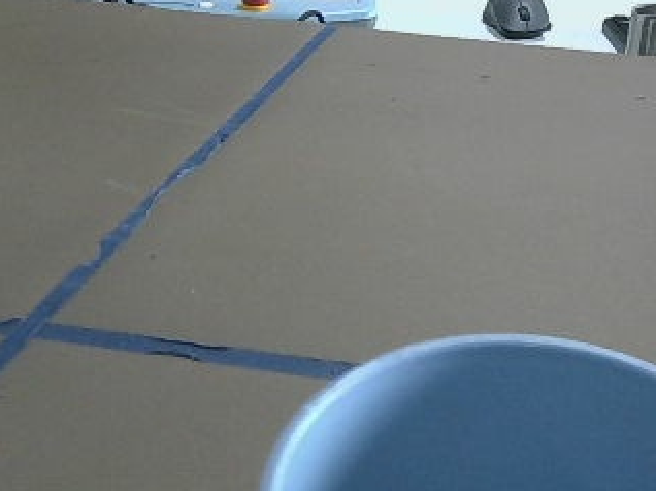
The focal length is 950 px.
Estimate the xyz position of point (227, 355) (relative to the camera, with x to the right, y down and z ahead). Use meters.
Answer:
(-0.034, 0.039, 0.348)

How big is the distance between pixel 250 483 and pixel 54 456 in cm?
6.0

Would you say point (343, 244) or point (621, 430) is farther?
point (343, 244)

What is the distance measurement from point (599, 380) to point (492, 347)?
1.9cm

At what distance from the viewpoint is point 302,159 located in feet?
1.626

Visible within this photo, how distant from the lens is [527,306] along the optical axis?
0.372 metres

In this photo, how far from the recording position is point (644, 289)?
381 mm

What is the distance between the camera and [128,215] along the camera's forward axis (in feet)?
1.450

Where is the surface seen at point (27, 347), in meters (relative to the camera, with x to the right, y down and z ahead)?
(-0.103, 0.035, 0.354)

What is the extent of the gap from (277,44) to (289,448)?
0.542 metres

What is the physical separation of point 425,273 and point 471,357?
0.760ft

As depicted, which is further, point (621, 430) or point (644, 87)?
point (644, 87)

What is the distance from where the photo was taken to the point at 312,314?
0.369 metres

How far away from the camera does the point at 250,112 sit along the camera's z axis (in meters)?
0.552

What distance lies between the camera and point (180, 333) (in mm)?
360

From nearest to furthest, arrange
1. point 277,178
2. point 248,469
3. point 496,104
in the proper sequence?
point 248,469 < point 277,178 < point 496,104

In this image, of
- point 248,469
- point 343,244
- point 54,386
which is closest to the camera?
point 248,469

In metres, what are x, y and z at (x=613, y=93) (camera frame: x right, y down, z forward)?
(0.180, -0.095, 0.581)

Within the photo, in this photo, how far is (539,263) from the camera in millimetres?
401

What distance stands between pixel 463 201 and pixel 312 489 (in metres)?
0.313

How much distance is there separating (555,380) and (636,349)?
0.638 ft

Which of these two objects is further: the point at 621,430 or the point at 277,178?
the point at 277,178

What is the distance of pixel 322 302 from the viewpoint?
0.376 m
